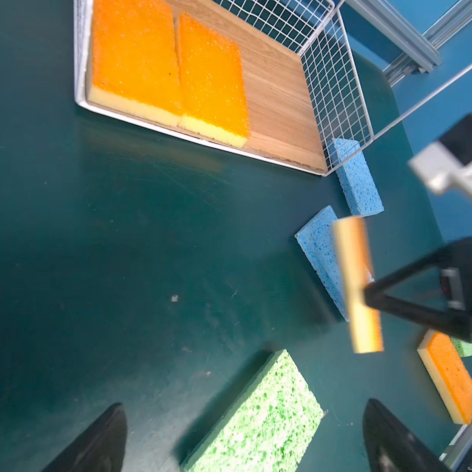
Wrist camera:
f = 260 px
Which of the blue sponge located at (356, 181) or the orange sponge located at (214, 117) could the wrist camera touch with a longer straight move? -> the blue sponge
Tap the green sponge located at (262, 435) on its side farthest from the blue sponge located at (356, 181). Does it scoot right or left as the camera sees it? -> right
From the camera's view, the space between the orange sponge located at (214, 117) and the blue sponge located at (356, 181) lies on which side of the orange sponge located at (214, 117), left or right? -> right
